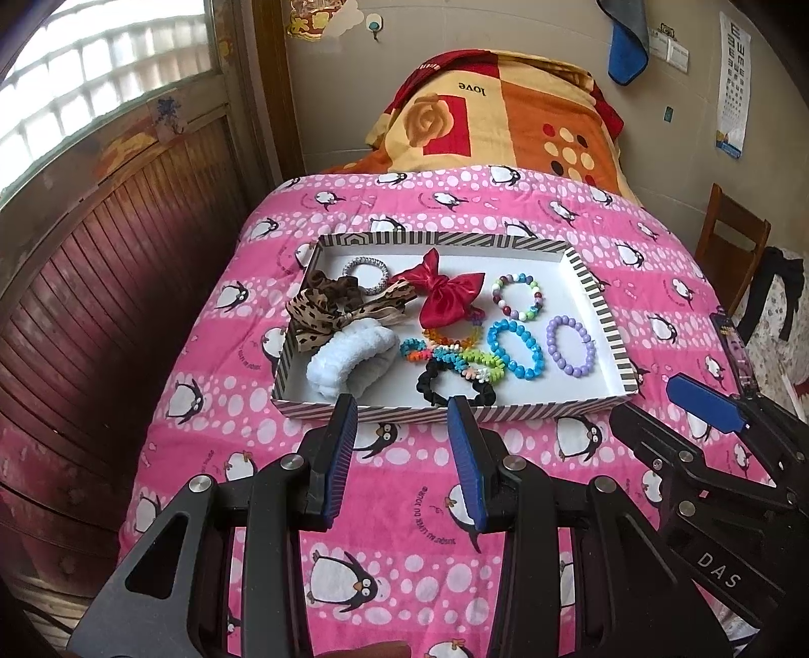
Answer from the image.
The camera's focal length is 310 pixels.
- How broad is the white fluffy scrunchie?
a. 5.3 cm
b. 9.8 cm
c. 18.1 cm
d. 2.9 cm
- a
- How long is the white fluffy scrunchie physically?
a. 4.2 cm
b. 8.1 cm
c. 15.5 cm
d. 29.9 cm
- b
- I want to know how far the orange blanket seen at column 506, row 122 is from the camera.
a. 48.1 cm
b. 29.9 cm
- a
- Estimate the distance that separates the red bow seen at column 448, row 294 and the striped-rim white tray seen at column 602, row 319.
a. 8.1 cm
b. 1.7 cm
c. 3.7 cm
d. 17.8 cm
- d
